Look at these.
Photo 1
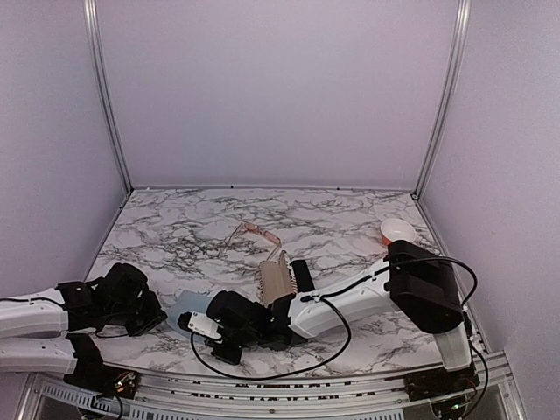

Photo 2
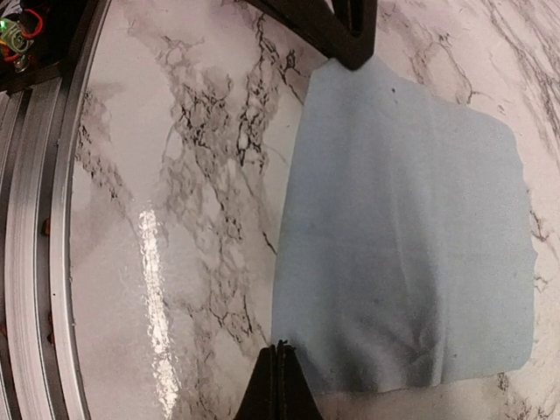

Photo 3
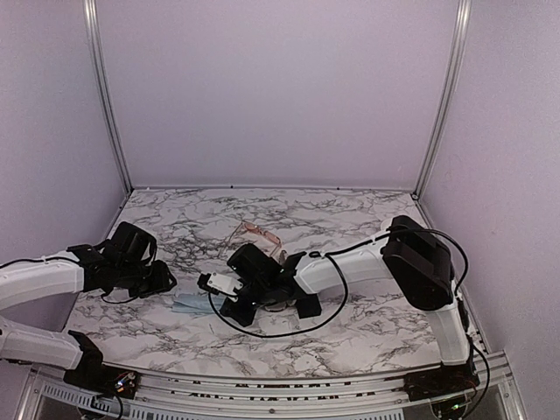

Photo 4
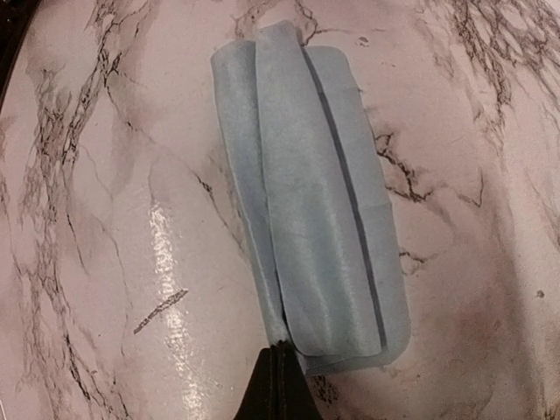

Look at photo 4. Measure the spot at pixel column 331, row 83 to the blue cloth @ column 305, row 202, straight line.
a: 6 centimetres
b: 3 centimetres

a

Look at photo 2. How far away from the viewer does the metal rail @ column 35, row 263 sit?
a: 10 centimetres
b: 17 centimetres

a

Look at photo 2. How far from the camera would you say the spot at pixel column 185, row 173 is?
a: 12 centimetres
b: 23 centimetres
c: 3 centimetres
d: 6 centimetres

a

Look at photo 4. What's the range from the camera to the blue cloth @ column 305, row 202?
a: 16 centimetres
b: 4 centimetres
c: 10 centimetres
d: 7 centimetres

c

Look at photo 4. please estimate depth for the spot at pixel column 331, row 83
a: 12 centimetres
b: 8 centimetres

a

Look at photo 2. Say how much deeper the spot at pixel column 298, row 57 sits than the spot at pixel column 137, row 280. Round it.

4 centimetres

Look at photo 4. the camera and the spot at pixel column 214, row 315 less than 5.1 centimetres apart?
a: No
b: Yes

a

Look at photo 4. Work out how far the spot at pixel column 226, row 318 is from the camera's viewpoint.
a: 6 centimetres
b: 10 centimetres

b

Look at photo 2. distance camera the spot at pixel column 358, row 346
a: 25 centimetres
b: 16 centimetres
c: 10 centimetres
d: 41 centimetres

c

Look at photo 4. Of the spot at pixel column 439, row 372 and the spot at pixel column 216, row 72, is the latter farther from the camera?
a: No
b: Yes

b

